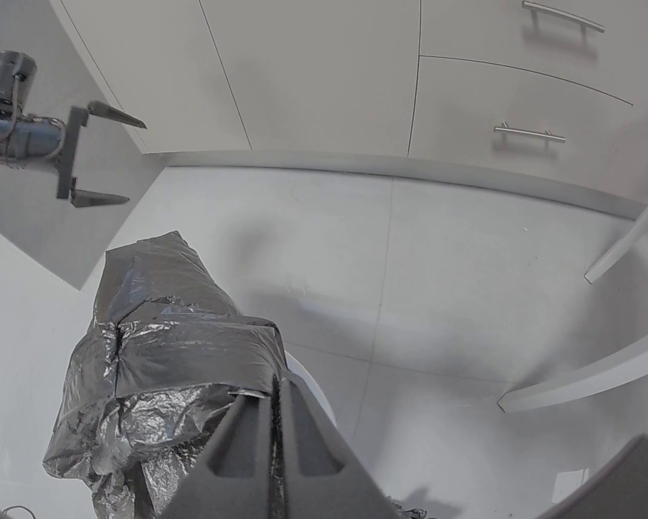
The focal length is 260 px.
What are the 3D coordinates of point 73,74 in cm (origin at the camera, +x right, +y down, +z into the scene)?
(-61.9, -47.1, 38.0)

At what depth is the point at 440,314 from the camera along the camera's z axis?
0.50 metres

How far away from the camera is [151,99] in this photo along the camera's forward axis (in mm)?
508

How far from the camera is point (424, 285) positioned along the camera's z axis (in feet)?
1.73

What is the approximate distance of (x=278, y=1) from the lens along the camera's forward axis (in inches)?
12.39

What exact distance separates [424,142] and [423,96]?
10.5 centimetres

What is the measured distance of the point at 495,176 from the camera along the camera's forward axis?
0.60 metres

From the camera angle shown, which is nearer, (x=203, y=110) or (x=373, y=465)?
(x=373, y=465)

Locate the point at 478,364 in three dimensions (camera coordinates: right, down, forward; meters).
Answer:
(0.281, 0.188, 0.442)

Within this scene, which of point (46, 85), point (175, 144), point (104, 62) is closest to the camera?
point (46, 85)

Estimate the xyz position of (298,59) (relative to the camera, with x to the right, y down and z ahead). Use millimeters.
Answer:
(-33, -364, 407)

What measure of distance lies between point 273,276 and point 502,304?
1.552 ft

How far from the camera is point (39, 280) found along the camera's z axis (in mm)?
580

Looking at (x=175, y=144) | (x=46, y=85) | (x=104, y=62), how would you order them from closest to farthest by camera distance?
(x=46, y=85), (x=104, y=62), (x=175, y=144)

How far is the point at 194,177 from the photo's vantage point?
76.1cm

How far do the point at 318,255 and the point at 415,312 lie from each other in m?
0.23

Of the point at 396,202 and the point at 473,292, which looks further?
the point at 396,202

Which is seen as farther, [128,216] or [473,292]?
[128,216]

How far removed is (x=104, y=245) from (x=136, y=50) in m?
0.56

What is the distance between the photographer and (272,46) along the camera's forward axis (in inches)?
15.27

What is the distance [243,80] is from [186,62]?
138 millimetres

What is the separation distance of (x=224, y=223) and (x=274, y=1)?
1.669ft

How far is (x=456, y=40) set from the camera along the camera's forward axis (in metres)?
0.33
